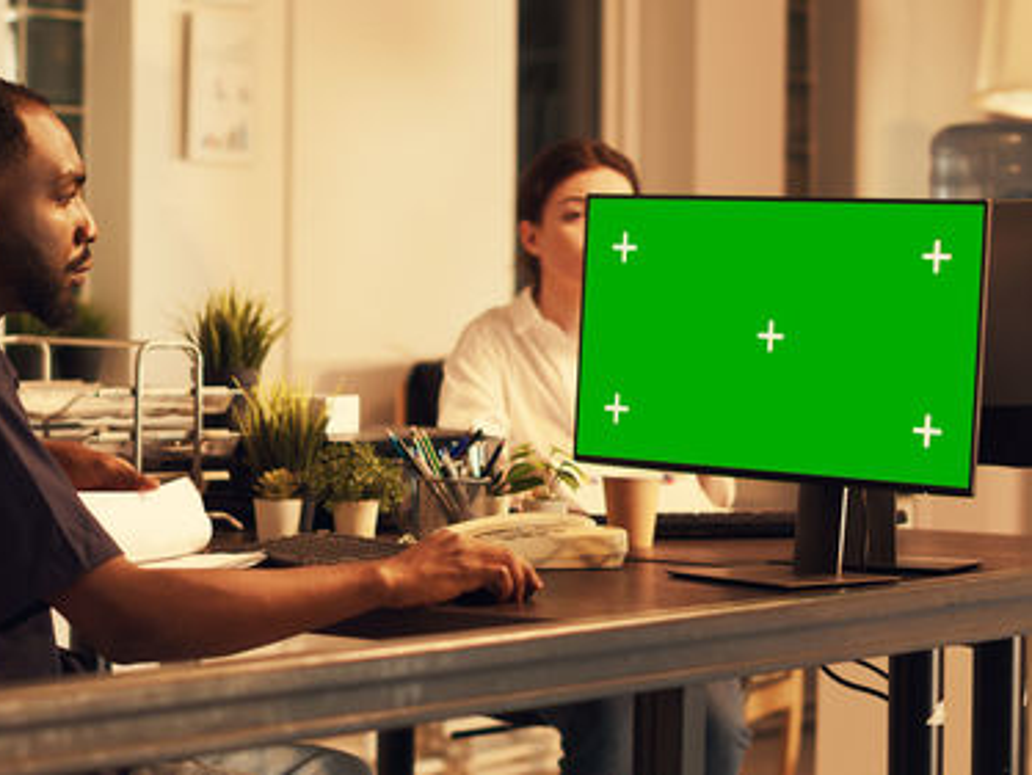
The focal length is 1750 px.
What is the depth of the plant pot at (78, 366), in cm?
446.9
